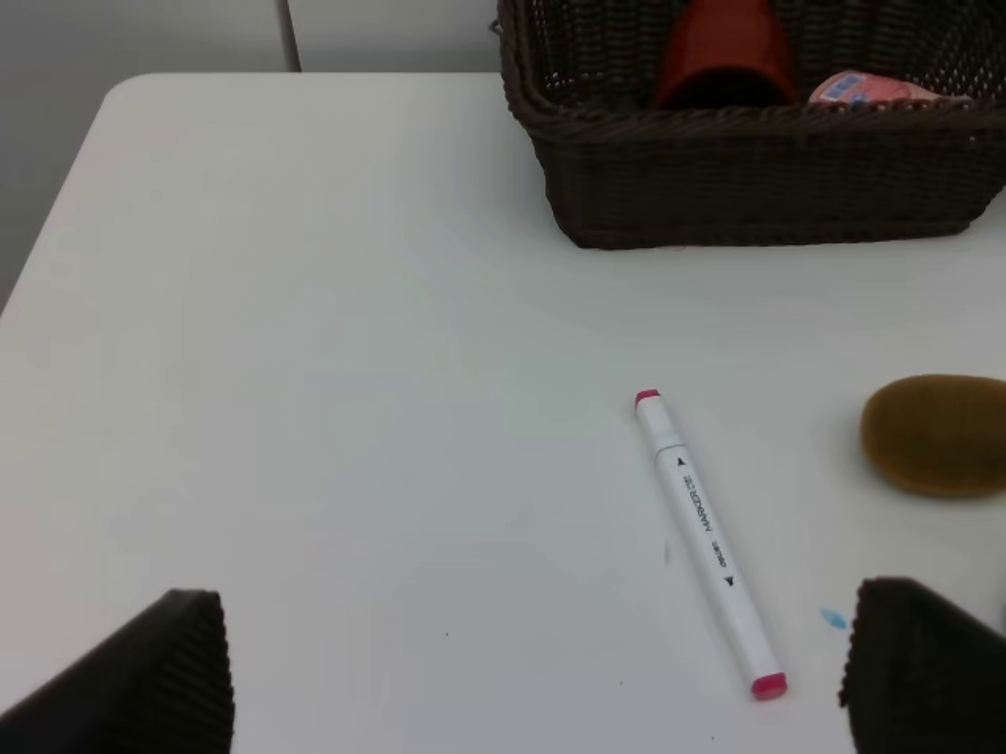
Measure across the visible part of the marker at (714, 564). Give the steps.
Physical size ≈ 15.4 cm
Opposite edges: (641, 393), (772, 698)
Size in pixels = √((772 - 641)² + (698 - 393)²) = 332 px
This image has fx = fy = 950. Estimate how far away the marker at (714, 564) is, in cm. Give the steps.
Distance from the camera = focal length · physical size / size in pixels = 950 · 15.4 / 332 = 44.1 cm
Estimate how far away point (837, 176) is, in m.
0.50
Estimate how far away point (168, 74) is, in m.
0.66
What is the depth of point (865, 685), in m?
0.11
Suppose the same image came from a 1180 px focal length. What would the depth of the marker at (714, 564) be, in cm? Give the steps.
Distance from the camera = focal length · physical size / size in pixels = 1180 · 15.4 / 332 = 54.7 cm
